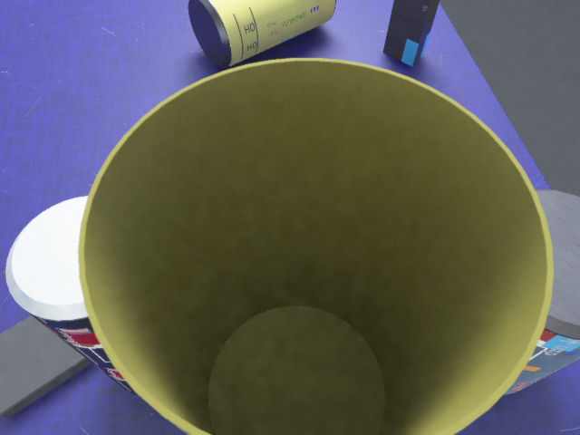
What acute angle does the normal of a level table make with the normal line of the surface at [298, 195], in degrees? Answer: 89°
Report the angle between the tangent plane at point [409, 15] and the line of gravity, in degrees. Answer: 0°
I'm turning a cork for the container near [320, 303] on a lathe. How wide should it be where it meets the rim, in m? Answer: 0.11 metres
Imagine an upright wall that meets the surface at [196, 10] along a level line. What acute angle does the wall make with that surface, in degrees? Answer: 0°
